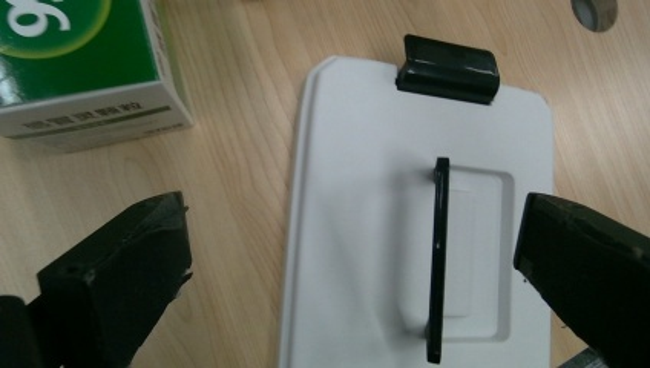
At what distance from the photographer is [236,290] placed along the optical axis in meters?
0.206

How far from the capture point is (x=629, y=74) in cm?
28.6

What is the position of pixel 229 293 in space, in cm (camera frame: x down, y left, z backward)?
(6.8, 5.9, -20.5)

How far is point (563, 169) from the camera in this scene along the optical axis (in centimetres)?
26.4

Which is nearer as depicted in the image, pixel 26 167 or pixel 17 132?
pixel 17 132

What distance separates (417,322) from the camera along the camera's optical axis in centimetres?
20.1

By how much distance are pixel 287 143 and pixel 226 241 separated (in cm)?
7.4

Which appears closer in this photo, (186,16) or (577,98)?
(186,16)

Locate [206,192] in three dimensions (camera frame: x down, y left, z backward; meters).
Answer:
(0.005, 0.073, -0.206)

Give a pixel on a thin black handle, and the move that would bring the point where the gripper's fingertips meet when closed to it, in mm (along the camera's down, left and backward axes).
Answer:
(440, 253), offset (29, -50, -57)

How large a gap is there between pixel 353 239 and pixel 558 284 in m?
0.126

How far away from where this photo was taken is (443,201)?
0.172 metres

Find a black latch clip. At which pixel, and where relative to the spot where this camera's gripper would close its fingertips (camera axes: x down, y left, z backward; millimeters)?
(448, 69), offset (-77, -68, -94)

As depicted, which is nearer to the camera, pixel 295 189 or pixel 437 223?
pixel 437 223

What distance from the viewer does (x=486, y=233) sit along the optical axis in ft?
0.720

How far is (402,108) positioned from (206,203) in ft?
0.445

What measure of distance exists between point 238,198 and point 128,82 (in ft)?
0.315

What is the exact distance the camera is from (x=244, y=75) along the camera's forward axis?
8.54 inches

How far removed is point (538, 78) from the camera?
0.266 m
